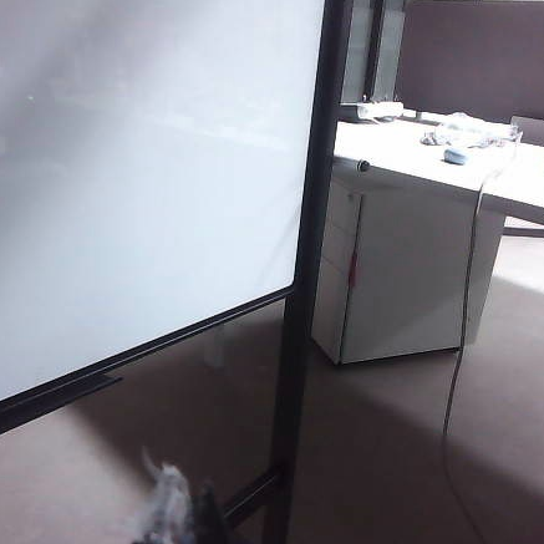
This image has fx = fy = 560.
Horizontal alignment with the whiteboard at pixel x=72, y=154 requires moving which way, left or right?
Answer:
left
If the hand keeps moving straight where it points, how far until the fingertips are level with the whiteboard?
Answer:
approximately 0.400 metres
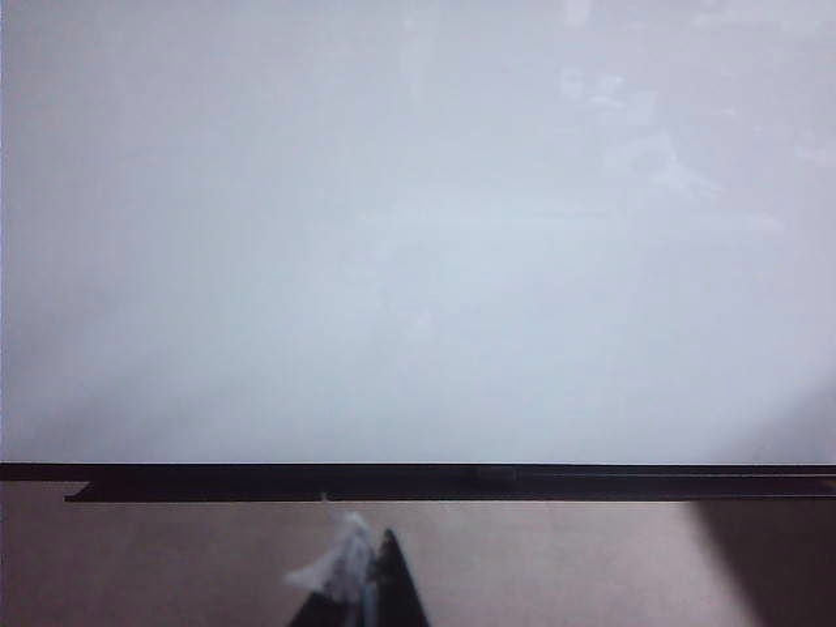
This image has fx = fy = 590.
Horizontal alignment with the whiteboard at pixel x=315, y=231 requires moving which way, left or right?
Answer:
left
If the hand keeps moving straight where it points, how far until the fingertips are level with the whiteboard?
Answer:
approximately 0.311 metres
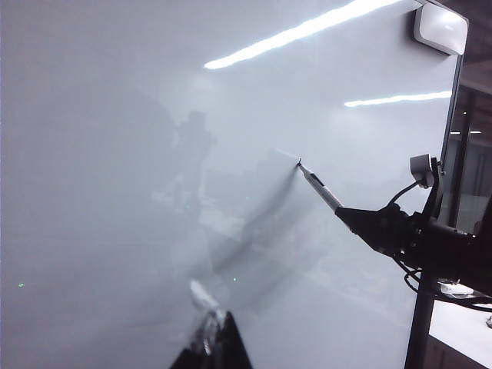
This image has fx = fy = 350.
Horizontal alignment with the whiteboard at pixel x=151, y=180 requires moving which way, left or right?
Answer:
left
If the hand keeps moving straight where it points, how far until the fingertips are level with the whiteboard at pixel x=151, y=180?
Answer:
approximately 0.317 metres
